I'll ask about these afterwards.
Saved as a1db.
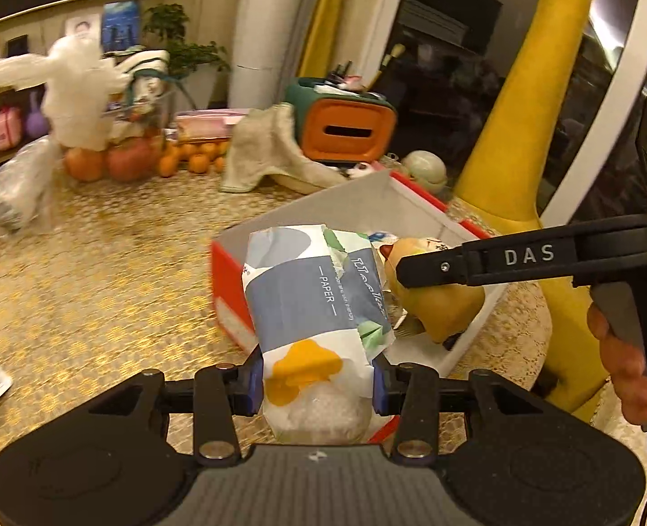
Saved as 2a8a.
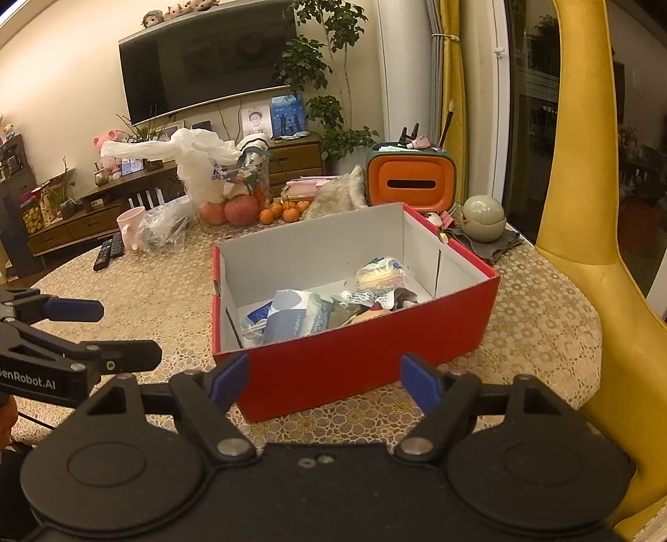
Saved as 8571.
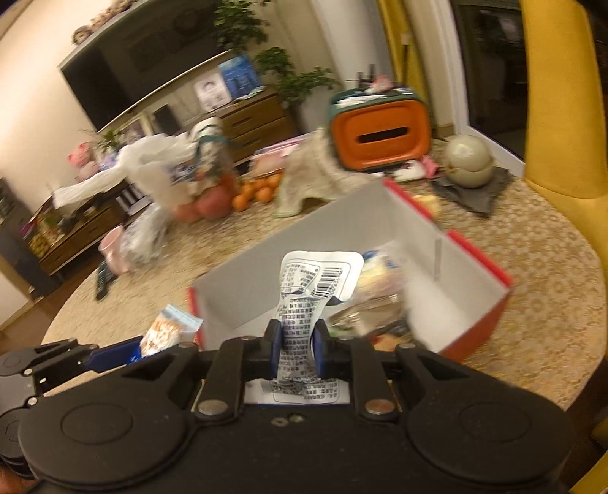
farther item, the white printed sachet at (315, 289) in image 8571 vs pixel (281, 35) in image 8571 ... Pixel (281, 35) in image 8571.
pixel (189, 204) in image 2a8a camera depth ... 28 inches.
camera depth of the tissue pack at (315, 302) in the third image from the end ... 5 inches.
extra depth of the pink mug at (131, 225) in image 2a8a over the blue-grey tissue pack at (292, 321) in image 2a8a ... 13 inches.
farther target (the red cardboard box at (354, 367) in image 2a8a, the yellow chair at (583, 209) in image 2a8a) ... The yellow chair.
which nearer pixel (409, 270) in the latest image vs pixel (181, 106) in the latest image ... Pixel (409, 270) in the latest image.
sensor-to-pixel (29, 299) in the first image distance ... 11 inches.
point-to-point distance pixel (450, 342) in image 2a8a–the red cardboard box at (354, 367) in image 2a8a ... 4 inches.
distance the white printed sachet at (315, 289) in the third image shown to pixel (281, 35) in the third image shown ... 70 inches.
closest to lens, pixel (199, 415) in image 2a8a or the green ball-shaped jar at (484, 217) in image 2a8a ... Pixel (199, 415) in image 2a8a.
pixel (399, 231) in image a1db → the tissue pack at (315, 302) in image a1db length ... 15 inches.
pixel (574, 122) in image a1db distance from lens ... 59 inches.
